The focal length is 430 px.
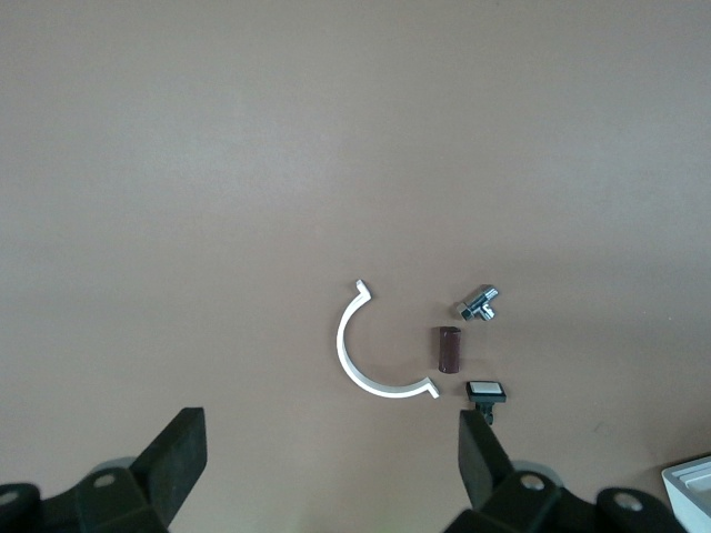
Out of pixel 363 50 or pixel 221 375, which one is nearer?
pixel 363 50

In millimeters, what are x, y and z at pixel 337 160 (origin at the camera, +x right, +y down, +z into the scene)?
(-30, -152, 592)

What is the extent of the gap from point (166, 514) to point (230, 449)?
60.6 cm

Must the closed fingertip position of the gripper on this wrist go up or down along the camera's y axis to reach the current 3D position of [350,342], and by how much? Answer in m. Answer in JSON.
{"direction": "down", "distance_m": 0.042}

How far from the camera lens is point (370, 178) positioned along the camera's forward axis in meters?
0.593

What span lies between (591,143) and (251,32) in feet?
1.568

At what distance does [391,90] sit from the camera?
574 mm

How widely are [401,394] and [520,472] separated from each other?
0.522 m

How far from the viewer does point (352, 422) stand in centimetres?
65.0

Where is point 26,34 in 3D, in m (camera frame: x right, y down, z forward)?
(-0.457, -0.325, 0.589)

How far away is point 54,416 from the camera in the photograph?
67.7 centimetres

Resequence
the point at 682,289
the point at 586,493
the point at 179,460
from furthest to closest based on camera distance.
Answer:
the point at 586,493
the point at 682,289
the point at 179,460

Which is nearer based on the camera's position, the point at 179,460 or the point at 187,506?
the point at 179,460

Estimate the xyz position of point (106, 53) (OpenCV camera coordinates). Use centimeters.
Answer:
(-34.8, -29.9, 58.7)

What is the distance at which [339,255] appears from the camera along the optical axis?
2.009ft

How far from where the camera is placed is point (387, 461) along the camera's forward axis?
657 millimetres

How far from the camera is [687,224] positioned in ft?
1.899

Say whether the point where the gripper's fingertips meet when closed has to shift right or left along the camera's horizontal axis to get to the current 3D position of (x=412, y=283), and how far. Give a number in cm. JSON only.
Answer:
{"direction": "right", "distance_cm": 8.6}

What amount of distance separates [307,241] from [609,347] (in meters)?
0.456

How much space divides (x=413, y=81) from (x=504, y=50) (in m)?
0.124

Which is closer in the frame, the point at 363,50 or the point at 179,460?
the point at 179,460

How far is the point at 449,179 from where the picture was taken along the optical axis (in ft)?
1.927

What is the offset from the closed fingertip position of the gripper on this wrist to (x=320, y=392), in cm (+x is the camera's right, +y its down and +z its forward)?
(-4.7, 12.0, 48.1)

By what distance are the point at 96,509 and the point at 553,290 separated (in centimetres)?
60.7

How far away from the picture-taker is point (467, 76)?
56.6 centimetres

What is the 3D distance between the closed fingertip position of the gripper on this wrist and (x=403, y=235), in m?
0.458

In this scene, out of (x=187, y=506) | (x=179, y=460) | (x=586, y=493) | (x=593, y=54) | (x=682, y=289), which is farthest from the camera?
(x=187, y=506)
